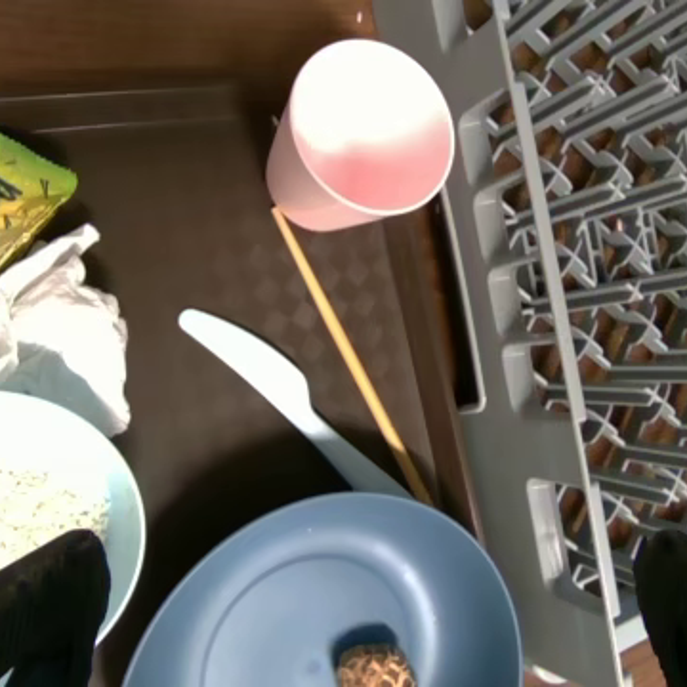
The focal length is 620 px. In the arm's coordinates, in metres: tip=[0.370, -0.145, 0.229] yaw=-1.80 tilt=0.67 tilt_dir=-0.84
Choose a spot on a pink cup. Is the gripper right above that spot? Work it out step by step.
Pink cup: at (361, 151)
Going straight down, the gripper lands at: (178, 445)
Error right in the picture ≈ 0.077 m
Error up in the picture ≈ 0.146 m
Picture right, in the arm's axes = (cos(yaw), sin(yaw)) = (cos(-1.80), sin(-1.80)) = (-0.227, -0.974)
Picture up, in the arm's axes = (-sin(yaw), cos(yaw)) = (0.974, -0.227)
Move = error right · picture right + error up · picture up = 0.077 · (-0.227, -0.974) + 0.146 · (0.974, -0.227) = (0.125, -0.108) m
Target = tip + move = (0.370, -0.145) + (0.125, -0.108) = (0.495, -0.253) m
Distance to move = √(0.125² + (-0.108)²) = 0.165 m
Lined up (within 0.02 m)? 0.165 ≥ 0.02, so no
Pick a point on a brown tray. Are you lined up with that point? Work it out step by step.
Brown tray: at (163, 155)
Going straight down, the gripper lands at: (178, 445)
Error right in the picture ≈ -0.013 m
Error up in the picture ≈ 0.143 m
Picture right, in the arm's axes = (cos(yaw), sin(yaw)) = (cos(-1.80), sin(-1.80)) = (-0.227, -0.974)
Picture up, in the arm's axes = (-sin(yaw), cos(yaw)) = (0.974, -0.227)
Move = error right · picture right + error up · picture up = -0.013 · (-0.227, -0.974) + 0.143 · (0.974, -0.227) = (0.142, -0.020) m
Target = tip + move = (0.370, -0.145) + (0.142, -0.020) = (0.512, -0.165) m
Distance to move = √(0.142² + (-0.020)²) = 0.143 m
Lined up (within 0.02 m)? 0.143 ≥ 0.02, so no
